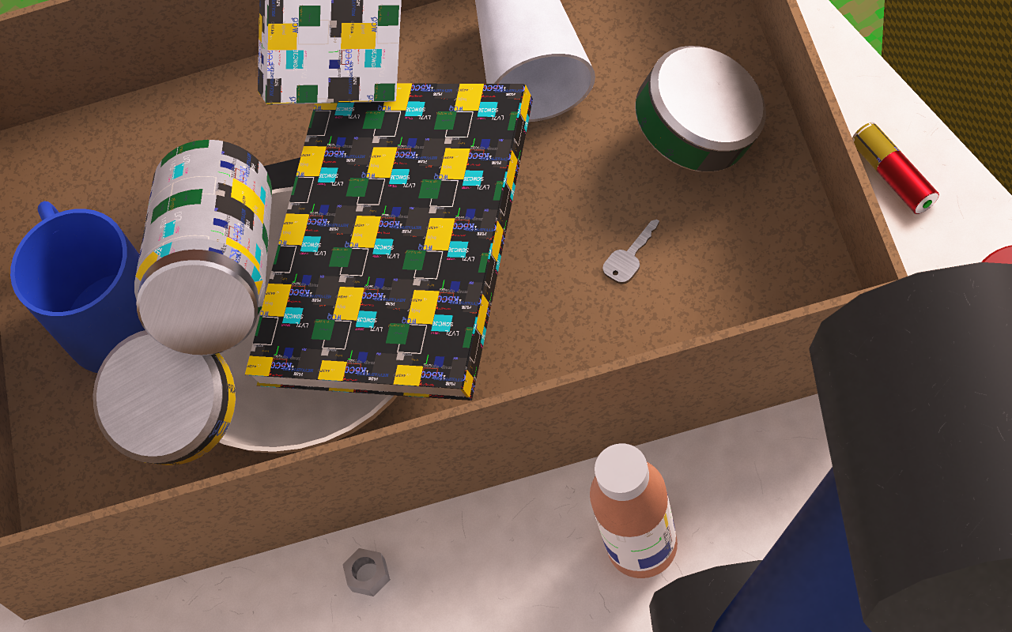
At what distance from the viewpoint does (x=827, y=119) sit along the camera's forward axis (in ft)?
3.59

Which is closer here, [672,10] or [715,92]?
[715,92]

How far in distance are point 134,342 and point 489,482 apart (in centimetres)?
24.4

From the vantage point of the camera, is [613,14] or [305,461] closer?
[305,461]

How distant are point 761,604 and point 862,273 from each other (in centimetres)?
43.1

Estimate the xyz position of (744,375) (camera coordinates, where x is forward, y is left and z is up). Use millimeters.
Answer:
(1066, -148, -37)

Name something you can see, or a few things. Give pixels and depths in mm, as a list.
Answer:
- can (700, 109): 1145 mm
- battery (895, 168): 1159 mm

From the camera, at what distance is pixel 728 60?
46.26 inches

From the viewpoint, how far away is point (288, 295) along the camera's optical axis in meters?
1.12

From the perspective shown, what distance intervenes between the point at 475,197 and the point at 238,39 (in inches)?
11.36

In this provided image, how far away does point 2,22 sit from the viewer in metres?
1.22

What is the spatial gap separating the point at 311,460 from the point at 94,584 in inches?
7.62

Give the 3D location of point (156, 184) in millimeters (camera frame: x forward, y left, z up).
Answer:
(1103, 224, 84)

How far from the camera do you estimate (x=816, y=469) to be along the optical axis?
109.5 cm

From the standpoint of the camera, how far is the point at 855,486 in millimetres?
596

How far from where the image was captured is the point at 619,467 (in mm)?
975

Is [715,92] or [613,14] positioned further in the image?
[613,14]

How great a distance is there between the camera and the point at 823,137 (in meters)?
1.12
